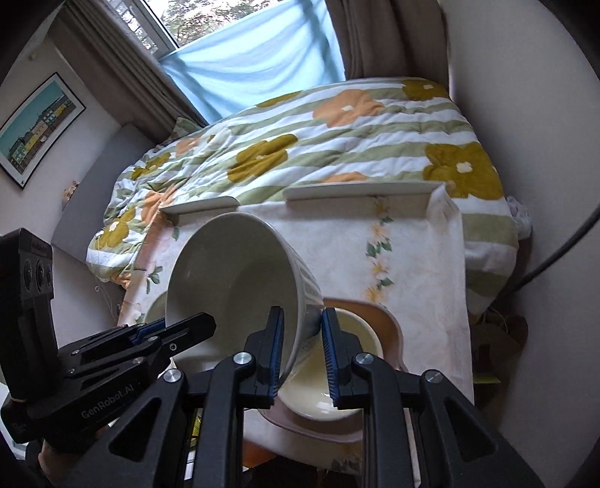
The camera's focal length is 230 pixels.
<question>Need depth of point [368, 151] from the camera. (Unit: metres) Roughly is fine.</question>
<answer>roughly 0.65 m</answer>
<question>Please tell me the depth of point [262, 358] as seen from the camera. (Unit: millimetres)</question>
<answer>roughly 77 mm</answer>
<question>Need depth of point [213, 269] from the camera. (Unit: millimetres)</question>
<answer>roughly 156 mm</answer>
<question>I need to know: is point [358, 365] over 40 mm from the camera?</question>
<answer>yes</answer>
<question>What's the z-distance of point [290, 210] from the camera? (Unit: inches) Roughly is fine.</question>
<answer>roughly 15 in</answer>
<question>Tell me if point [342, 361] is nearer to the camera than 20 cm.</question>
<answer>yes</answer>
